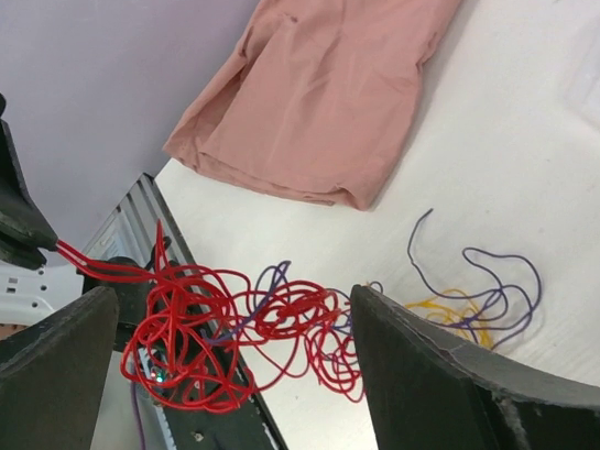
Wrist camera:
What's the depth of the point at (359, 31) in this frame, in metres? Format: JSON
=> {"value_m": 0.571}
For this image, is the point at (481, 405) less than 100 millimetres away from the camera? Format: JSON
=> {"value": true}
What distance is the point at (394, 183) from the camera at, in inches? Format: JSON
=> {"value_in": 18.8}
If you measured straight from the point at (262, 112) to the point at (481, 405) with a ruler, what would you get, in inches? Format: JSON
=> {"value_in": 22.6}
